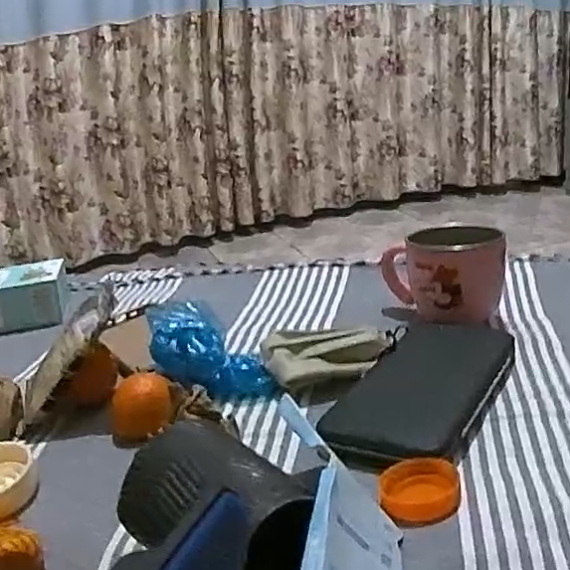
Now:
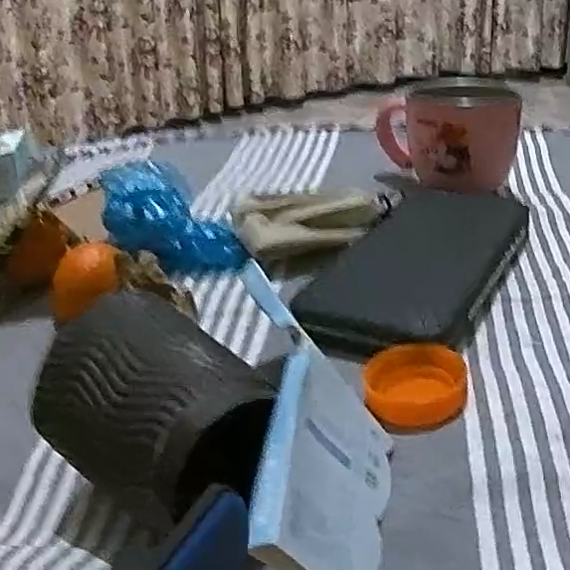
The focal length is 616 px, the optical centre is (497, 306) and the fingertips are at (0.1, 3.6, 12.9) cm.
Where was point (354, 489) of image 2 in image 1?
[374, 566]
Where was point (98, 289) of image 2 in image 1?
[156, 414]
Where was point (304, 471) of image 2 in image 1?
[336, 550]
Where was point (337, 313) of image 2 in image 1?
[356, 434]
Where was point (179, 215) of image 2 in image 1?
[217, 350]
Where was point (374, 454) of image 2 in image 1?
[388, 542]
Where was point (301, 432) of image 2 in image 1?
[333, 523]
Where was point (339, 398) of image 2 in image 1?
[360, 500]
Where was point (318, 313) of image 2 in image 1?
[340, 434]
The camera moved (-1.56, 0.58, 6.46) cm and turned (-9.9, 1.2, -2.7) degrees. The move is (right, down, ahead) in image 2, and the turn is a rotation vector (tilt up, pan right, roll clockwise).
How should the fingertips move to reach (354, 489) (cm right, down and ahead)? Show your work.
Same point in image 1: (374, 566)
Lens distortion: too large to triangulate
Estimated depth ≈ 17.5 cm
Right of the camera ≈ -4.3 cm
Down from the camera ≈ 5.5 cm
From the fingertips = (right, down, depth) − fingertips = (-4.3, 5.5, 17.5) − (0.1, 3.6, 12.9) = (-4.4, 1.9, 4.6) cm
Would closing now pinch that exact spot? no
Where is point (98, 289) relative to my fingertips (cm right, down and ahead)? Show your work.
Same point in image 1: (156, 414)
Lens distortion: too large to triangulate
Estimated depth ≈ 26.8 cm
Right of the camera ≈ -20.5 cm
Down from the camera ≈ -0.9 cm
From the fingertips = (right, down, depth) − fingertips = (-20.5, -0.9, 26.8) − (0.1, 3.6, 12.9) = (-20.6, -4.5, 13.9) cm
Would closing now pinch that exact spot? no
